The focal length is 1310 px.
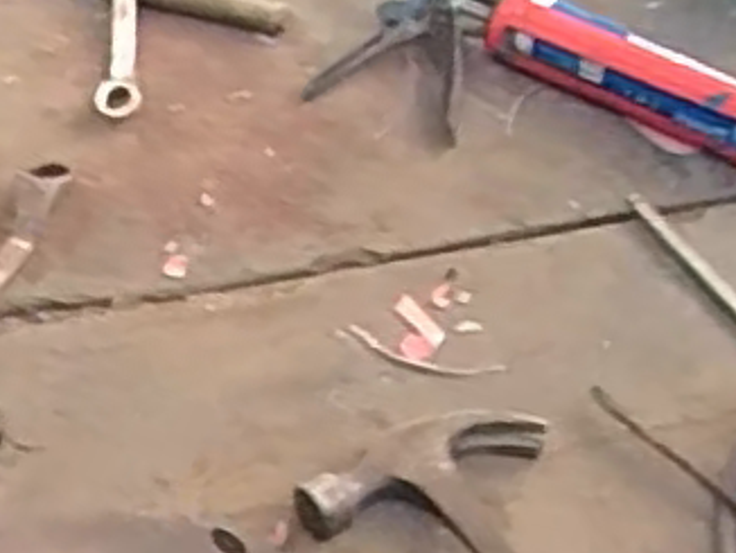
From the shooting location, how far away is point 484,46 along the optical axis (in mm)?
973

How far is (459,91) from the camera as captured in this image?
95.4cm

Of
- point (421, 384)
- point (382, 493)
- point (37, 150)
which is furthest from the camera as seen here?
point (37, 150)

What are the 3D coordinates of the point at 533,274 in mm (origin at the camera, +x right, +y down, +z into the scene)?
(105, -1, 821)

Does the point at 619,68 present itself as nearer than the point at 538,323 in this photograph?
No

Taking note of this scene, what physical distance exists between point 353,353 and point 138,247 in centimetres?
15.9

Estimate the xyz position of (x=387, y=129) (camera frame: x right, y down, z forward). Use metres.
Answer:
(0.014, -0.103, 0.919)

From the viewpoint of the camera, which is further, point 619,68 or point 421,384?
point 619,68

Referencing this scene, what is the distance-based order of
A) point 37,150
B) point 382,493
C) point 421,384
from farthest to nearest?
point 37,150 > point 421,384 > point 382,493

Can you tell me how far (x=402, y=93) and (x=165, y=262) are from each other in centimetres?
23.3

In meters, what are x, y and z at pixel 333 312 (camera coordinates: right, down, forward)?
(-0.021, 0.022, 0.785)

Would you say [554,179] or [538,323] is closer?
[538,323]

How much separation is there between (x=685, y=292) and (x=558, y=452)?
0.529ft

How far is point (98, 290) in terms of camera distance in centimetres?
79.6

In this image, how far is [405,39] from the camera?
992 millimetres

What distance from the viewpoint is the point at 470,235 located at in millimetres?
842

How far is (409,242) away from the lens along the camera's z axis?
2.756ft

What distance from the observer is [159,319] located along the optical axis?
0.783 meters

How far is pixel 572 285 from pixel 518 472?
5.98 inches

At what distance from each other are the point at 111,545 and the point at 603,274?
44.8cm

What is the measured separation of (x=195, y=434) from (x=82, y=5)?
1.419 ft

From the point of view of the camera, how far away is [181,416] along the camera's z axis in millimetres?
728

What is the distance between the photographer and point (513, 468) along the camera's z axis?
714mm
